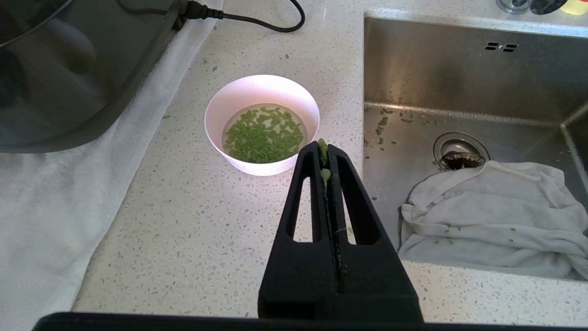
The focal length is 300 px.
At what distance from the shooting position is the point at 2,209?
0.298 metres

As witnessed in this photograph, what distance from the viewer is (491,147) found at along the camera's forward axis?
0.507 metres

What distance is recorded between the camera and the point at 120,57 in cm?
26.9

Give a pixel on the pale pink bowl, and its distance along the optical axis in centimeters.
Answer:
[262,89], 32.9 centimeters

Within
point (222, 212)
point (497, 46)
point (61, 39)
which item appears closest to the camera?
point (61, 39)

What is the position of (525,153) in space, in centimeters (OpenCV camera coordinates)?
(39.4, -2.2, 50.1)

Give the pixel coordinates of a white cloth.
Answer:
(491, 212)

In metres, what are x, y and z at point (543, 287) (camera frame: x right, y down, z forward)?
(0.234, 0.115, 0.276)

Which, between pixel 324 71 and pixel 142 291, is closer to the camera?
pixel 142 291

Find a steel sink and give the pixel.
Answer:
(459, 69)

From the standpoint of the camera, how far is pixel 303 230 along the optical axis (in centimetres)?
29.9

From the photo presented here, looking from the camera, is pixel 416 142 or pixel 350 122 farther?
pixel 416 142

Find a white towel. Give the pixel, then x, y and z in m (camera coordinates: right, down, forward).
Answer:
(46, 207), at (-0.258, 0.043, 0.301)

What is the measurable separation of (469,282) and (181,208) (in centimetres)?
29.4

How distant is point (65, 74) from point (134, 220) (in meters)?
0.150

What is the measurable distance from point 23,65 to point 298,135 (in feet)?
0.757

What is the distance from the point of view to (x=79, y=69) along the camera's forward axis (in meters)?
0.230

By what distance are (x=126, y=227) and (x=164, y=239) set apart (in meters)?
0.043

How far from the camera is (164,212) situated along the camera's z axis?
1.008ft

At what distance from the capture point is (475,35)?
434 millimetres

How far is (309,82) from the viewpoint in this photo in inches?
15.60
